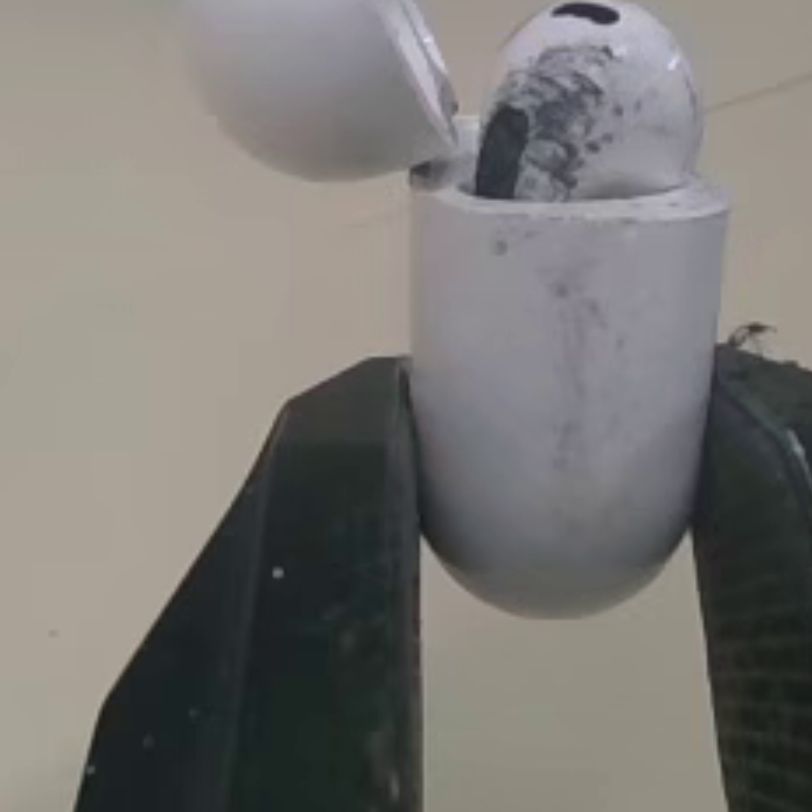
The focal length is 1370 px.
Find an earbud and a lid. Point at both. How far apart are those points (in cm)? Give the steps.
Earbud: at (593, 110), depth ≈ 8.2 cm
Lid: at (313, 47), depth ≈ 8.1 cm
Difference across the image ≈ 1.7 cm
Depth difference = 8.2 - 8.1 = 0.1 cm
Total distance = √(difference across the image² + depth difference²) = √(1.7² + 0.1²) = 1.7 cm
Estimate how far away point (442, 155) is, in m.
0.085
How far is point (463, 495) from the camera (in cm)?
8.5
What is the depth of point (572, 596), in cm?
8.7
